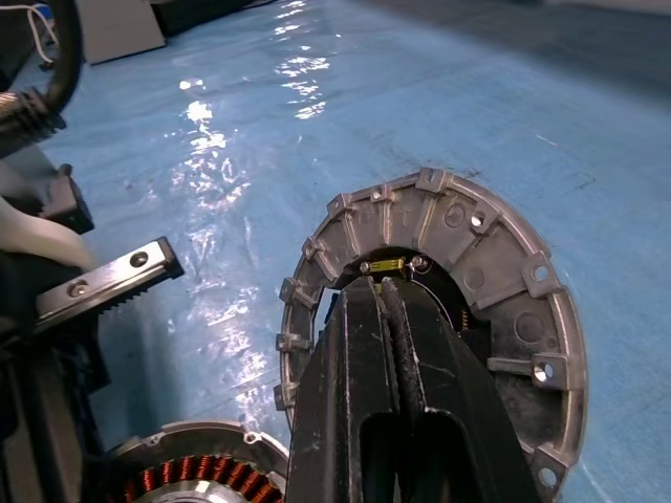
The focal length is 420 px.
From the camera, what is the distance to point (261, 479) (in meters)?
0.123

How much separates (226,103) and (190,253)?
0.799ft

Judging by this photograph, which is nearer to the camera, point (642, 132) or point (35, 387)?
point (35, 387)

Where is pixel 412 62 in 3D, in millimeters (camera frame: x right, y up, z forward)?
(91, 208, 449)

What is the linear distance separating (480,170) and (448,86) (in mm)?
151

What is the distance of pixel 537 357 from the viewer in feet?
0.267

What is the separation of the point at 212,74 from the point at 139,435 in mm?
459

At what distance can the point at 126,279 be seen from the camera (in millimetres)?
135

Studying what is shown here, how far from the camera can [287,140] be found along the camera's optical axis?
352 mm

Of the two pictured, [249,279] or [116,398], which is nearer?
[116,398]

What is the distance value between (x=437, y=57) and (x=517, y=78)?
0.103 m

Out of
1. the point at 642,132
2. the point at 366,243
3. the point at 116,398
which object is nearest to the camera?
the point at 366,243

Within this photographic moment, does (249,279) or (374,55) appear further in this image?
(374,55)

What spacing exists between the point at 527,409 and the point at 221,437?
0.302 feet

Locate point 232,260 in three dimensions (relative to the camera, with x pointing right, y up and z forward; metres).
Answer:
(-0.057, -0.004, 0.243)

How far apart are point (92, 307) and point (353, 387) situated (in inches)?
4.03

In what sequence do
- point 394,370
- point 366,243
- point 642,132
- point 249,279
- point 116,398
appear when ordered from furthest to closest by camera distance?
1. point 642,132
2. point 249,279
3. point 116,398
4. point 366,243
5. point 394,370

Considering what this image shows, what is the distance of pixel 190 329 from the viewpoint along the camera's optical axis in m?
0.207

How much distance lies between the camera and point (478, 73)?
1.323 feet

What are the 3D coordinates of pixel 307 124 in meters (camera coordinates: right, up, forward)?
(-0.020, 0.115, 0.370)

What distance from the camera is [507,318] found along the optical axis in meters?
0.089

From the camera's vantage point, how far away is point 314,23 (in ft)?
2.092

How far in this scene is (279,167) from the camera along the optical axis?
0.319 meters
